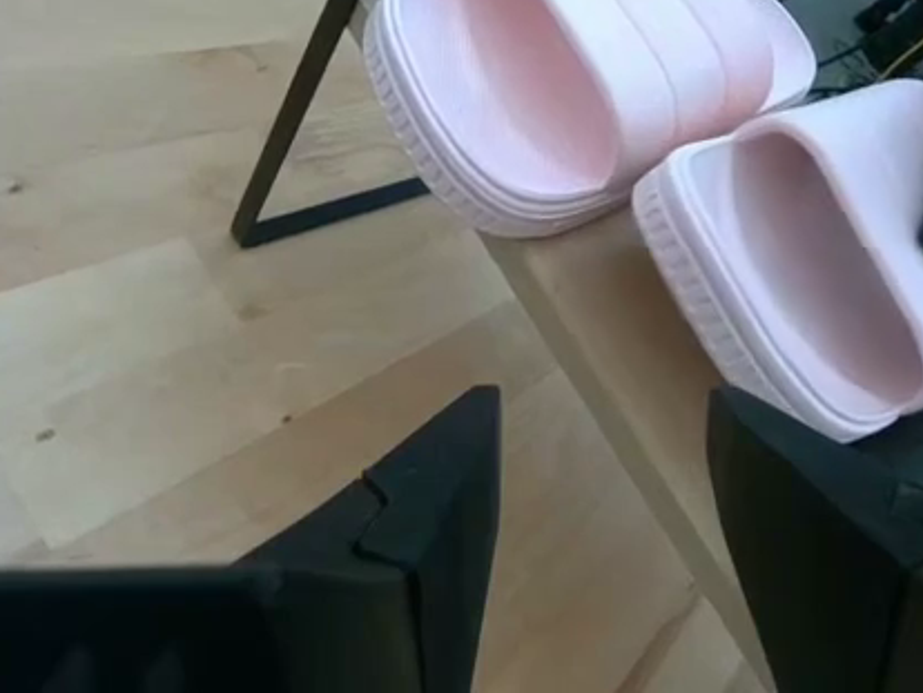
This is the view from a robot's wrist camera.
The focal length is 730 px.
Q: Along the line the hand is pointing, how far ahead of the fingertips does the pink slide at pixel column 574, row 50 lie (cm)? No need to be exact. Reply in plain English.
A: The approach-axis offset between the TCP and the pink slide at pixel column 574, row 50 is 13 cm.
